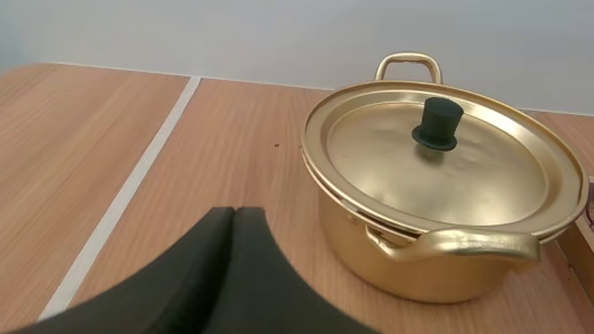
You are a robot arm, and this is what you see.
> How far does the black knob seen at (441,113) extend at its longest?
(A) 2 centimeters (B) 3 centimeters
B
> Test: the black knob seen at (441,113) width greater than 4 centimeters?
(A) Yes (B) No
B
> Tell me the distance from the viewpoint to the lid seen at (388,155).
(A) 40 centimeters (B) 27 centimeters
B
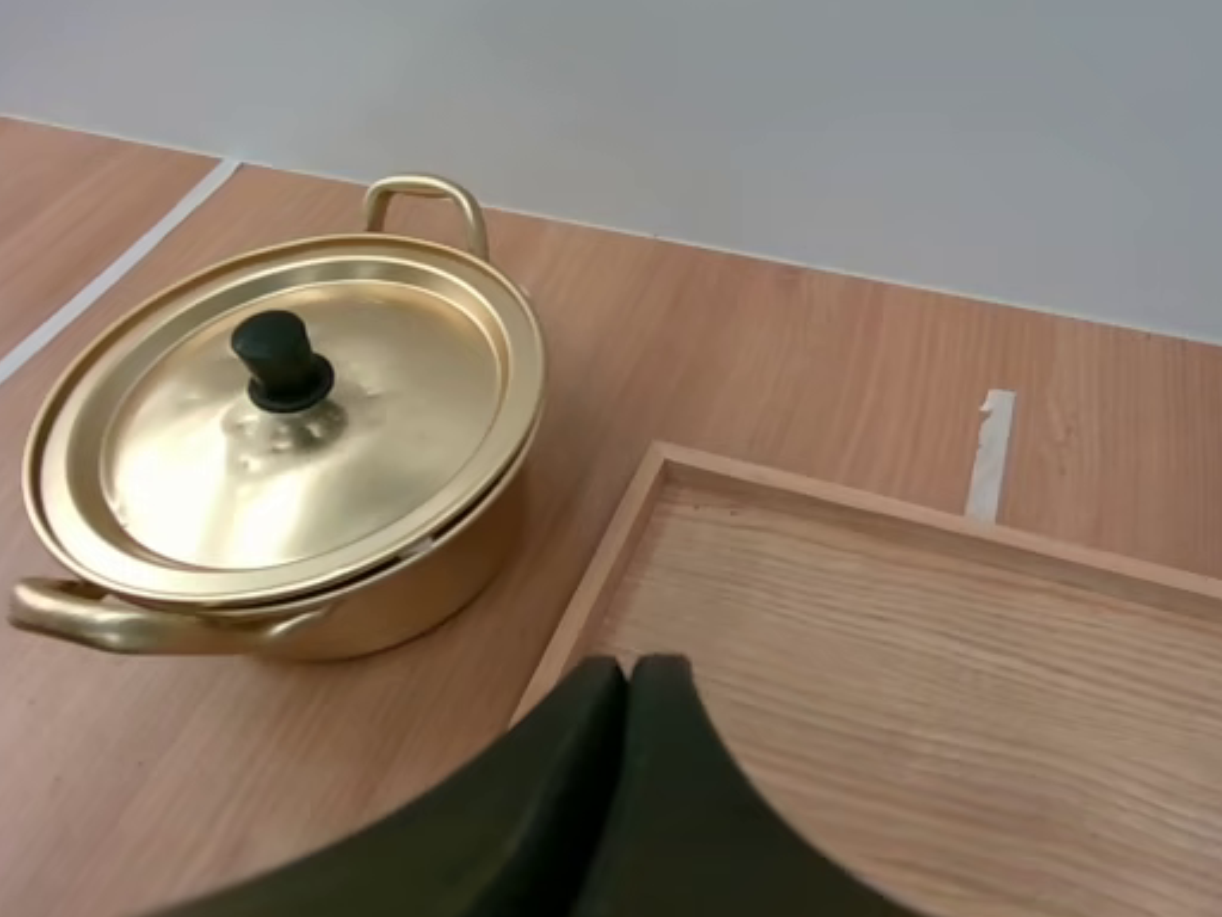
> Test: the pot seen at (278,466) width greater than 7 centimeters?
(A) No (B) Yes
B
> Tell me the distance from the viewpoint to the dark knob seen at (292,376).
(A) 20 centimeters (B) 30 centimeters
B
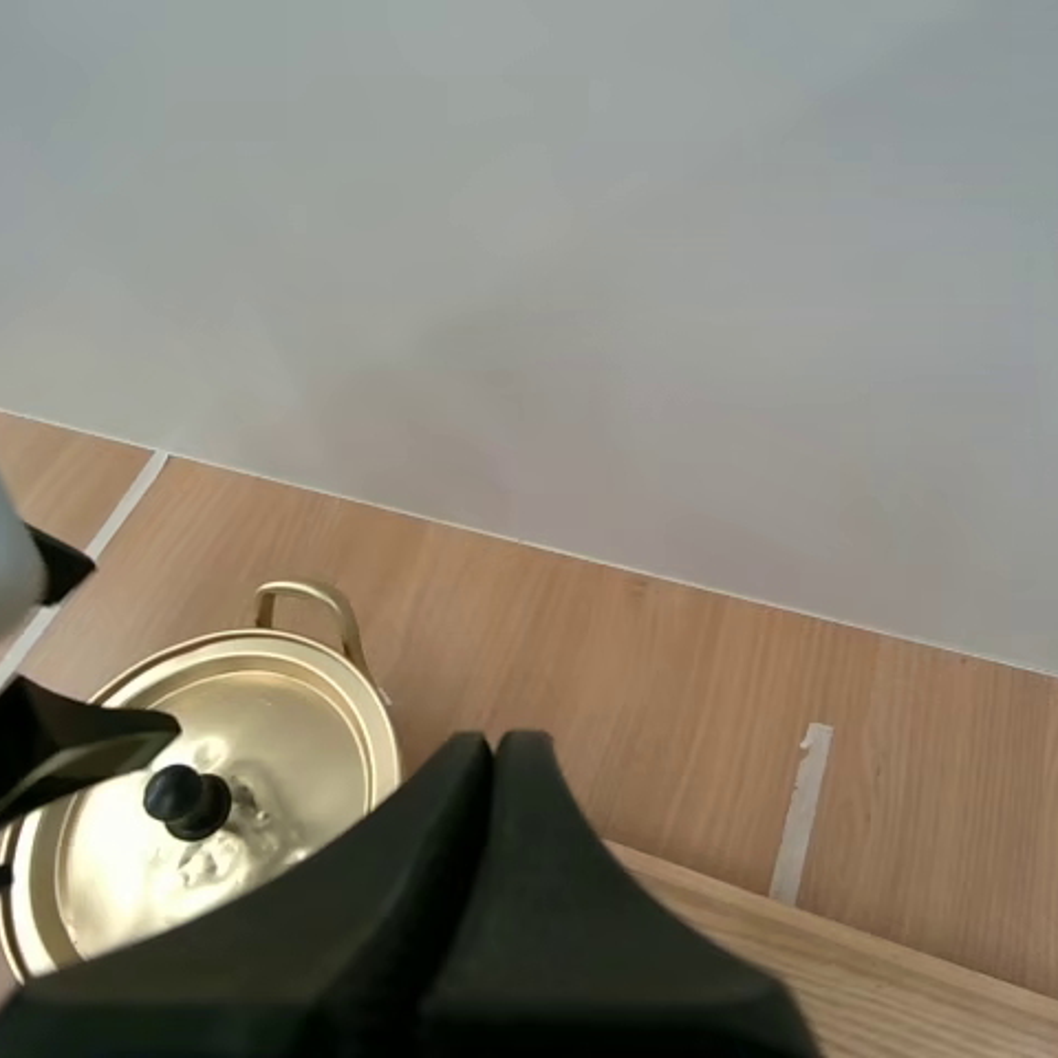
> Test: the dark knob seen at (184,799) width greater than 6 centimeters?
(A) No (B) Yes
A
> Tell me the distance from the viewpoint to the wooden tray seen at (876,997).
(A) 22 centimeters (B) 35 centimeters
B
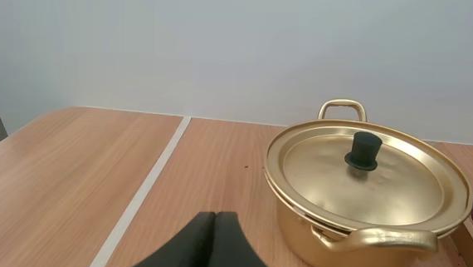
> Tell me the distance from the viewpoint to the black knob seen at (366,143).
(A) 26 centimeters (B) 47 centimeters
A
